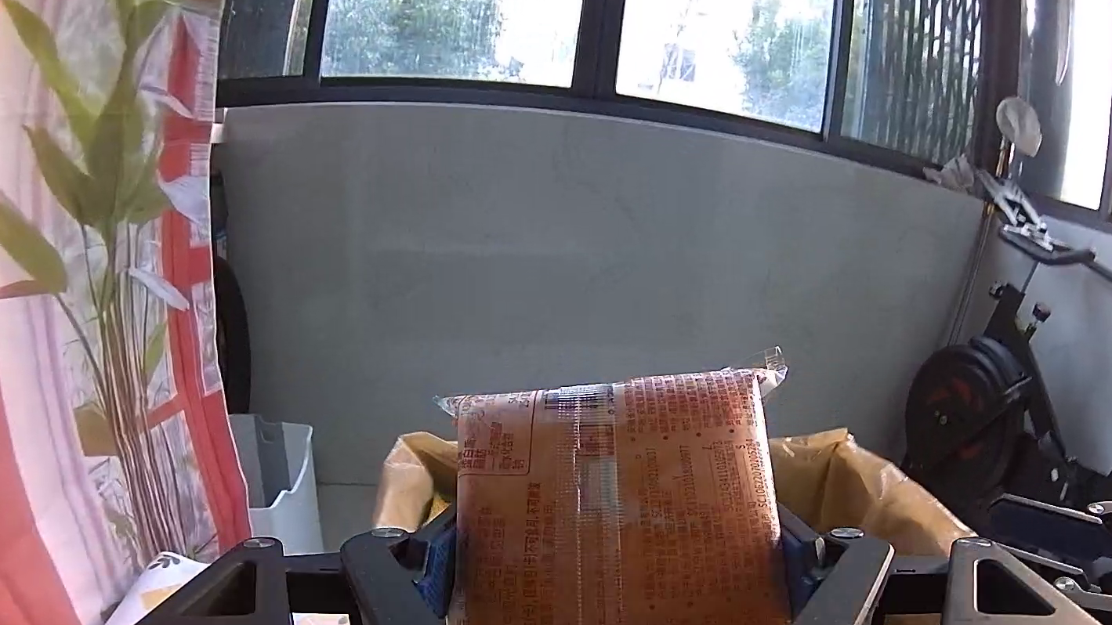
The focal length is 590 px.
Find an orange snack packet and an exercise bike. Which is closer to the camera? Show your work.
Orange snack packet: pixel (618, 526), depth ≈ 11.8 cm
Exercise bike: pixel (1042, 401), depth ≈ 123.8 cm
Comparison: 11.8 < 123.8
Closer to the camera: orange snack packet
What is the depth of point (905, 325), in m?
1.736
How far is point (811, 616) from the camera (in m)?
0.073
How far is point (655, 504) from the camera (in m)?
0.120
